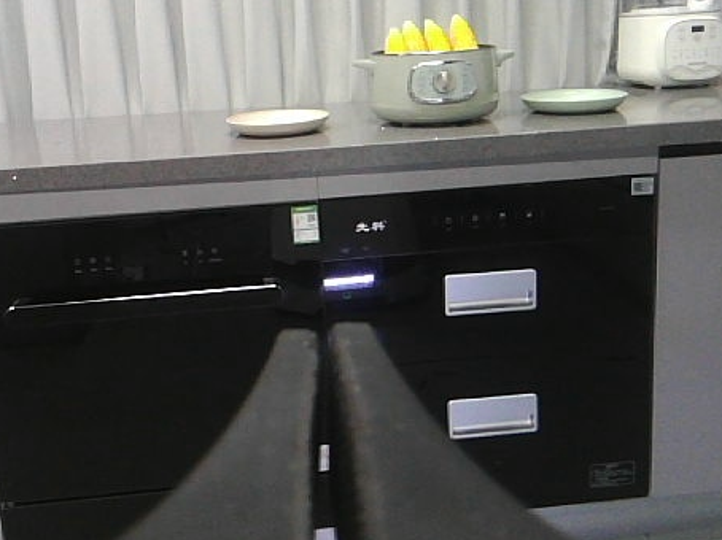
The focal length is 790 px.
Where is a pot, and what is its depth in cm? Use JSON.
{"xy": [419, 88], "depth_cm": 138.3}
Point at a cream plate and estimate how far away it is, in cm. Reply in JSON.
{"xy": [315, 119], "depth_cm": 142.5}
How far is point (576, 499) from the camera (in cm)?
148.1
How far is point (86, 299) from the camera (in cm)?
131.5
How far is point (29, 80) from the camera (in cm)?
186.5
